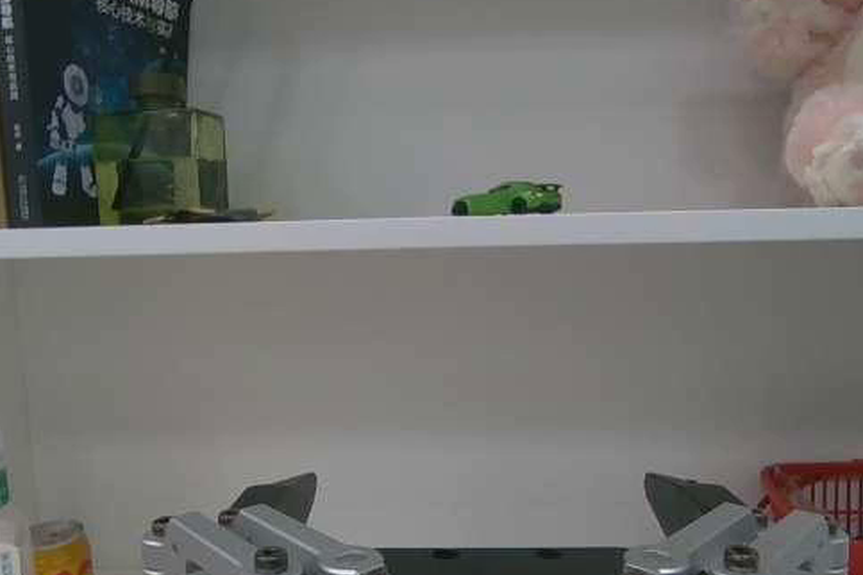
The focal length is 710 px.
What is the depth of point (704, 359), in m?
0.648
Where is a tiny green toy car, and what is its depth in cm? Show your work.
Location: (517, 199)
Opposite edges: (456, 200), (561, 197)
Span in the image = sqrt((561 - 456)^2 + (200 - 197)^2) = 105 px
True span: about 7.6 cm
Distance from the camera = focal length * true span / span in the image = 710 * 7.6 / 105 = 51.4 cm
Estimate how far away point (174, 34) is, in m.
0.621
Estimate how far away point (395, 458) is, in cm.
68.1
